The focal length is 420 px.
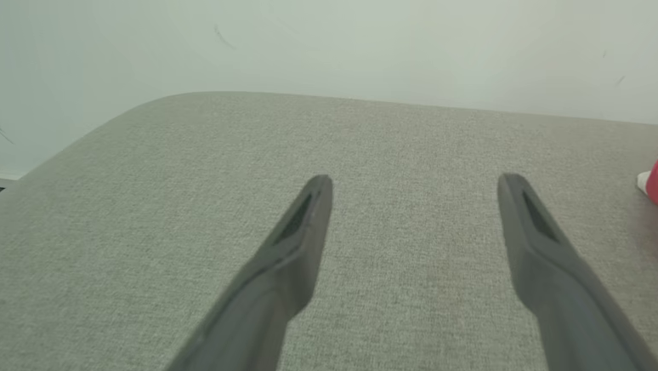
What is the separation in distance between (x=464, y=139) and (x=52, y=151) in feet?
2.513

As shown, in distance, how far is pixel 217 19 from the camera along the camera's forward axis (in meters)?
0.624

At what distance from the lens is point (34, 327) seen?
23.9cm

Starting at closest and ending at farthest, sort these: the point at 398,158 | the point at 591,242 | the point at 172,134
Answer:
the point at 591,242
the point at 398,158
the point at 172,134

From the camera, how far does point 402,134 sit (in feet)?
1.218

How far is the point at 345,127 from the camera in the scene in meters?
0.396

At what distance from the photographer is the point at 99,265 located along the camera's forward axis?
0.882 ft

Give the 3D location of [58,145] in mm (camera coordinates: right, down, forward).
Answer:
(-471, -70, 809)

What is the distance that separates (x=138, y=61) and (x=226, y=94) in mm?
248

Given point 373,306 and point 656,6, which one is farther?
point 656,6

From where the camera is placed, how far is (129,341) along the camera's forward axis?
22.4 centimetres

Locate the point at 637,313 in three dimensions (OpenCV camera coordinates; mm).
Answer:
(163, 70, 193)

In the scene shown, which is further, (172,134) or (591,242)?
(172,134)

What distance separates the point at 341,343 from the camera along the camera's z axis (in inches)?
8.14

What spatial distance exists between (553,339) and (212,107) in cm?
44.2

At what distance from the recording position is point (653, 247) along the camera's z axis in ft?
0.743

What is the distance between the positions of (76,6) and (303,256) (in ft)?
2.423

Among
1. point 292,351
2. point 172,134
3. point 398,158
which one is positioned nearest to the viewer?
point 292,351

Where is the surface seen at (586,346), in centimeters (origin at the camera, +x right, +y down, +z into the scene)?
(4.1, 2.7, 6.0)

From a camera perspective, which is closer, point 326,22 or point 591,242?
point 591,242

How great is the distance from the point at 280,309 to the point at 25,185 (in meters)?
0.358

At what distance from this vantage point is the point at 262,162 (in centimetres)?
34.7

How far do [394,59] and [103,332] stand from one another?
0.484 m
